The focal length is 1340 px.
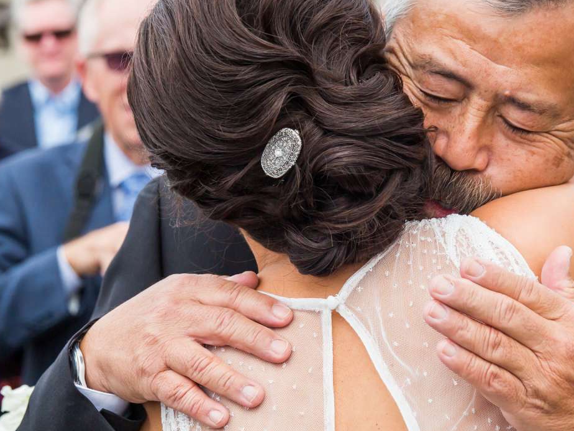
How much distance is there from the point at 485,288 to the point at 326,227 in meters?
0.21

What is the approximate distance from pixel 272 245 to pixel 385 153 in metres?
0.21

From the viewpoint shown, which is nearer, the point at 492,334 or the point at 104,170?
the point at 492,334

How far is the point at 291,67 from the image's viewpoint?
164 centimetres

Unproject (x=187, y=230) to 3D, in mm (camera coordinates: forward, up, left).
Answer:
(2160, -24, 161)

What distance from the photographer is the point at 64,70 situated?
6909 millimetres

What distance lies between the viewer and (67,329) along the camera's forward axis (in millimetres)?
3657

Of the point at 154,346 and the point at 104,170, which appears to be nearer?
the point at 154,346

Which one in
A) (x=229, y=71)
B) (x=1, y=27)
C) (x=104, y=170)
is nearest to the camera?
(x=229, y=71)

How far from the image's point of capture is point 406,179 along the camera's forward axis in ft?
5.61

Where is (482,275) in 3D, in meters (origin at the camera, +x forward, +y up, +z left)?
(1.65, -0.07, -0.24)

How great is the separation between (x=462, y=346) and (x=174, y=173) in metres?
0.43

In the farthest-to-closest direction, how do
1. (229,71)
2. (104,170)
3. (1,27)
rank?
(1,27), (104,170), (229,71)

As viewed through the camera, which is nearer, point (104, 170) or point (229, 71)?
point (229, 71)

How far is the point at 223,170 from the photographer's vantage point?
5.50 feet

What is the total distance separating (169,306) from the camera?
73.2 inches

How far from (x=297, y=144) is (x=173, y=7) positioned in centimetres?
25

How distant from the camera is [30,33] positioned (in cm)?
683

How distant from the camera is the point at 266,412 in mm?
1737

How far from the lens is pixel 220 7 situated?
1661 mm

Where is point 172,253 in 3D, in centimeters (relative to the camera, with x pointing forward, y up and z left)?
(219, -6, 19)

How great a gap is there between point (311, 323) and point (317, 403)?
0.35 ft

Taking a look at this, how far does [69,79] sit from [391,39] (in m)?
5.32
